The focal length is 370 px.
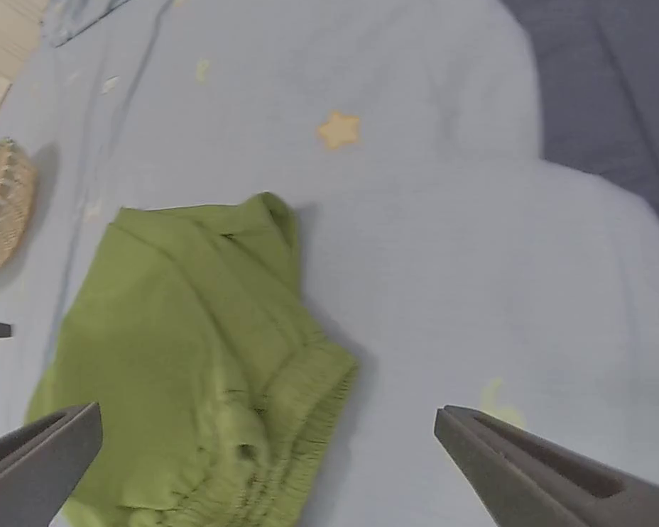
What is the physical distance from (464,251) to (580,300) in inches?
2.87

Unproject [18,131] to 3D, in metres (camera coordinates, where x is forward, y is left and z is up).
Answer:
(0.654, 0.742, 0.316)

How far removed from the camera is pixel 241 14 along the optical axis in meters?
0.393

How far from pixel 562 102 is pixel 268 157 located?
0.752 feet

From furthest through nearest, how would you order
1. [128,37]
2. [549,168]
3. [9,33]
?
[9,33] → [128,37] → [549,168]

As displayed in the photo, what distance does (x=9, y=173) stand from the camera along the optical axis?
41.7 cm

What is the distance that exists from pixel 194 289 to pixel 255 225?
0.210 feet

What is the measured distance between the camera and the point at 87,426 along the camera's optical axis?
0.249ft

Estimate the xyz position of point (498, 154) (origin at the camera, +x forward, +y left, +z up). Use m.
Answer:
(0.230, -0.113, 0.069)

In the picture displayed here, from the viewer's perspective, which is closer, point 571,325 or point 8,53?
point 571,325

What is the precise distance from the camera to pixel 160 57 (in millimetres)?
443

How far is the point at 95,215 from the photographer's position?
391mm

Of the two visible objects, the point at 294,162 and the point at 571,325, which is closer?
the point at 571,325

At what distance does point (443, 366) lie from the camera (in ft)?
0.690

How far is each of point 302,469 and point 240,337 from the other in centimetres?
9.0

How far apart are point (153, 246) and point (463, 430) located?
27.0 cm

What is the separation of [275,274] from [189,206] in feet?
0.437

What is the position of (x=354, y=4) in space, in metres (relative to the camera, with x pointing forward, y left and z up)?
(0.320, -0.034, 0.256)

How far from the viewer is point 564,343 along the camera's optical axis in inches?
7.39

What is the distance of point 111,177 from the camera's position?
0.398 metres

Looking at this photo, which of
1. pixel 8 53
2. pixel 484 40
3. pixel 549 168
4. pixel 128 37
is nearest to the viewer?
pixel 549 168

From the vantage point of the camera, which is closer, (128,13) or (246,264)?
(246,264)

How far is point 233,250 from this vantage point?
0.260 meters
